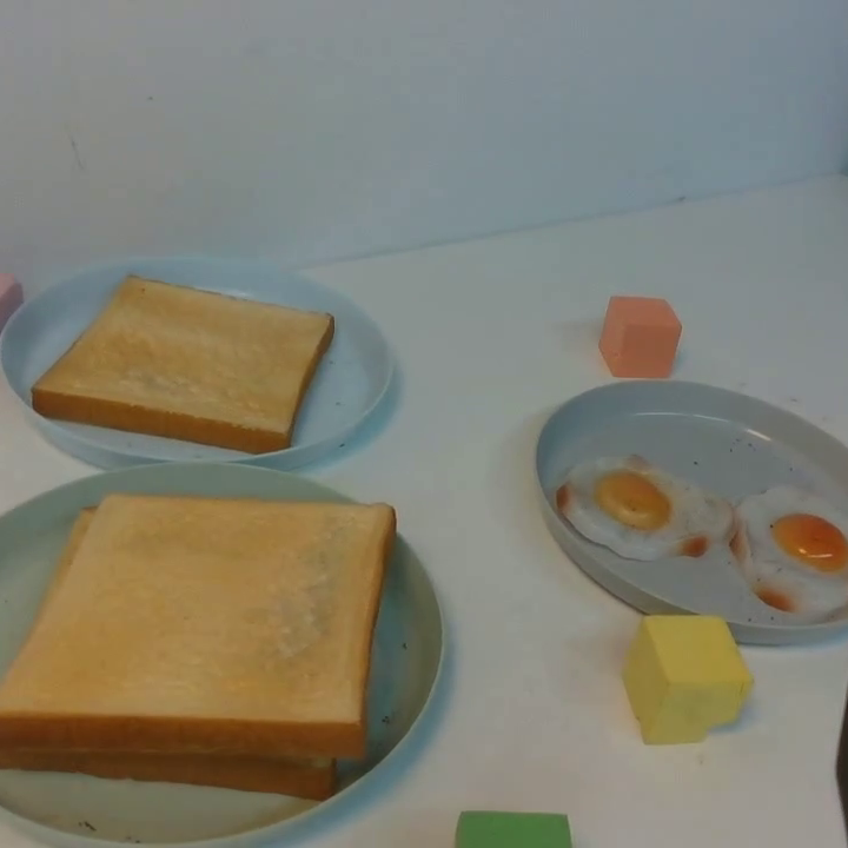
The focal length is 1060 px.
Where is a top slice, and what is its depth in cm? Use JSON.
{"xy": [187, 366], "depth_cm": 52.1}
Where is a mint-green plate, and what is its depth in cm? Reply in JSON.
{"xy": [77, 810], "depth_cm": 33.9}
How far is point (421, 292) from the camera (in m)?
0.665
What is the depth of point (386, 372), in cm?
55.5
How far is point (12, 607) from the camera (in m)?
0.401
